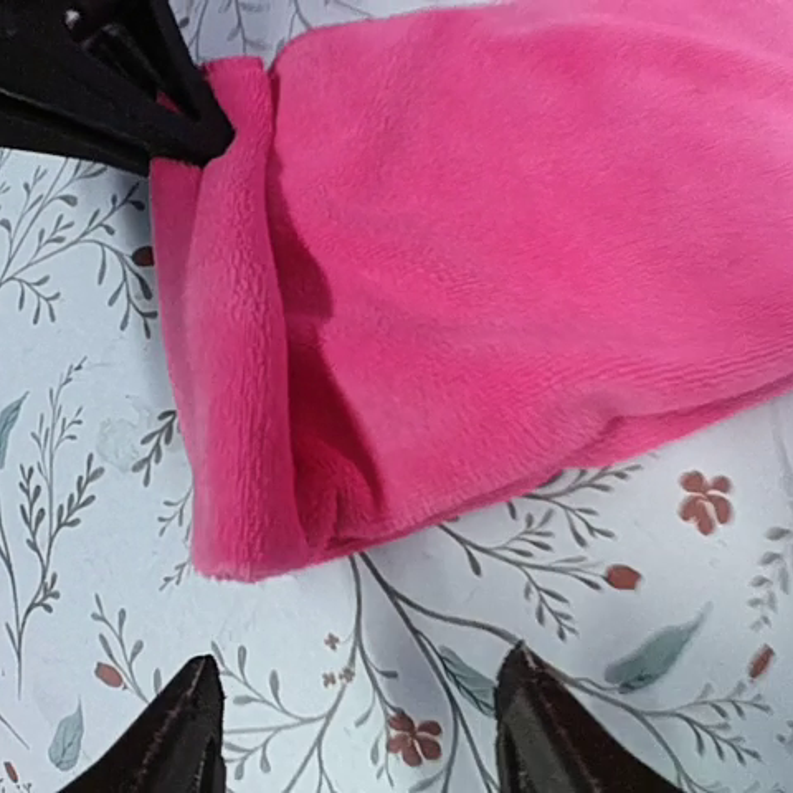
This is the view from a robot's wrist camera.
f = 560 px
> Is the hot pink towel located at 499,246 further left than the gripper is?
No
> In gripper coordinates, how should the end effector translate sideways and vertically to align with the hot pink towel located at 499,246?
Right by 3.5cm, up by 6.3cm
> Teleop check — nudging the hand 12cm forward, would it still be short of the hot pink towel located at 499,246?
No
